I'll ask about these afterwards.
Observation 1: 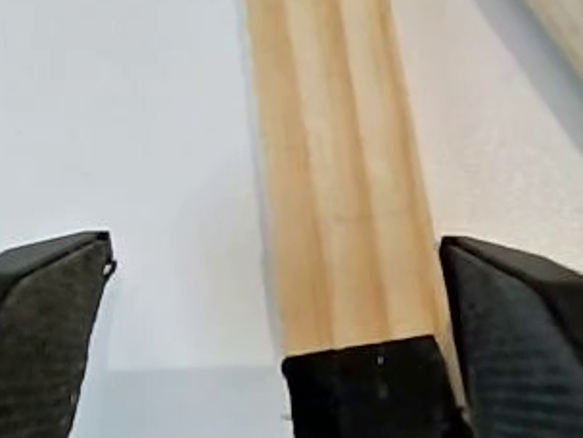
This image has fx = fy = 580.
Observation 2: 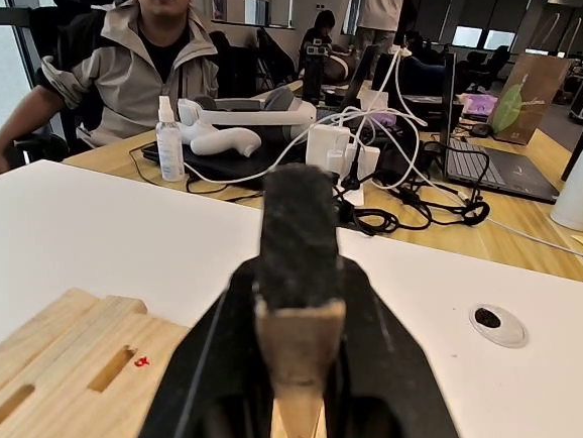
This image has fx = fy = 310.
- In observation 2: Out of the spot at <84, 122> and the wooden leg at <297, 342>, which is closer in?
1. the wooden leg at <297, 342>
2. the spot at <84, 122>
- 1
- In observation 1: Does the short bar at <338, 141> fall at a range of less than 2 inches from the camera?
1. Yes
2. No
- 2
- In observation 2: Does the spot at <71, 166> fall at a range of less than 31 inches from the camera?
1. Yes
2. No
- 1
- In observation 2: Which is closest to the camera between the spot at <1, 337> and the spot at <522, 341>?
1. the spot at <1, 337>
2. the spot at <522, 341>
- 1
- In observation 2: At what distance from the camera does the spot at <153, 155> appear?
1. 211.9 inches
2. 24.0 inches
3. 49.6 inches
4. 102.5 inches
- 2
